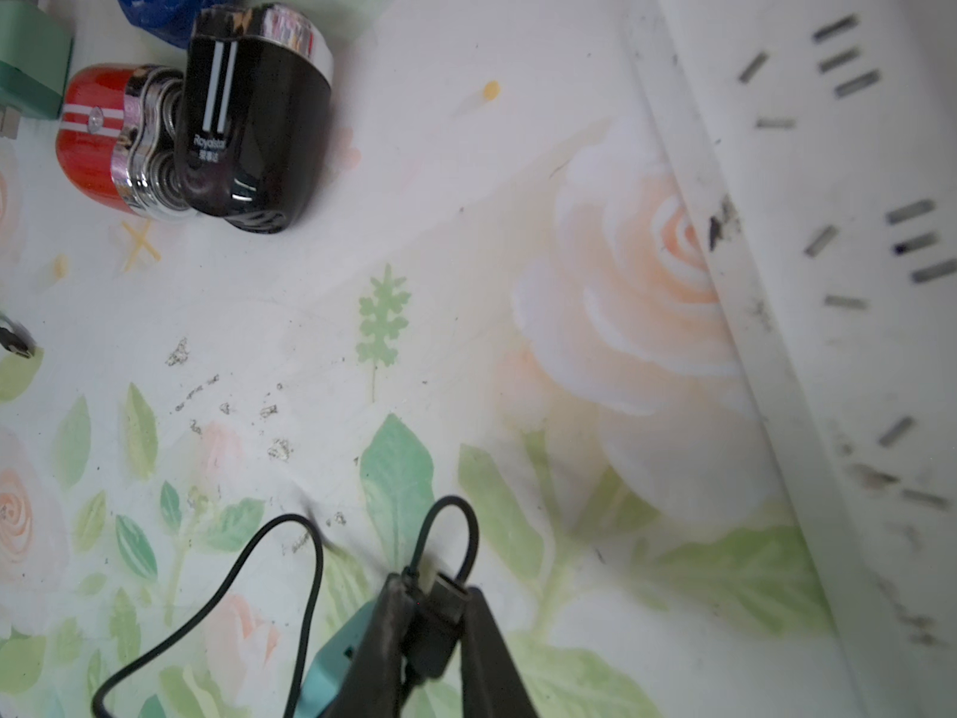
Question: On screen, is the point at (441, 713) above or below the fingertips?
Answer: Below.

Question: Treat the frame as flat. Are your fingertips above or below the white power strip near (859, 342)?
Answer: Below.

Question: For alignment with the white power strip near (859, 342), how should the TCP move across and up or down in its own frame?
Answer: 93 mm right / 55 mm up.

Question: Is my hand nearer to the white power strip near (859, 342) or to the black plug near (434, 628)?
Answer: The black plug.

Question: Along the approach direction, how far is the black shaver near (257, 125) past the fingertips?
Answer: 101 mm.

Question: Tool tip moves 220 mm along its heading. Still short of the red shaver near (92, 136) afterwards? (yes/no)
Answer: No.

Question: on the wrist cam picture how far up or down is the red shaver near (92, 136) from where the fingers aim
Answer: 96 mm up.

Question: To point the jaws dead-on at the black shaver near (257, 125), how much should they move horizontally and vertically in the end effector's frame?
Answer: 62 mm left / 98 mm up.

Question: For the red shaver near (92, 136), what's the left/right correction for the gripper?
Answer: 141 mm left.

